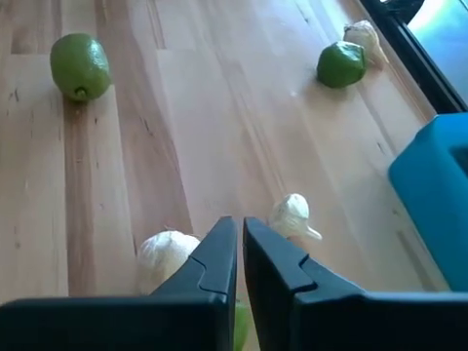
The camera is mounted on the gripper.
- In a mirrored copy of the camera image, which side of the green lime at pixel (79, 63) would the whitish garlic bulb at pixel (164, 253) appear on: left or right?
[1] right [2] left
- [2]
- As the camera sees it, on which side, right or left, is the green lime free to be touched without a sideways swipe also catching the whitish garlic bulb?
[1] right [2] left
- [2]
